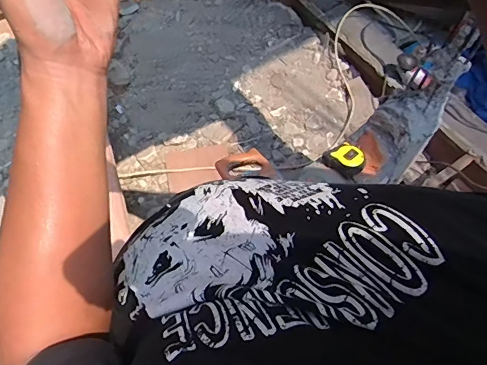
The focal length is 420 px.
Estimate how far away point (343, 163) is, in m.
1.04
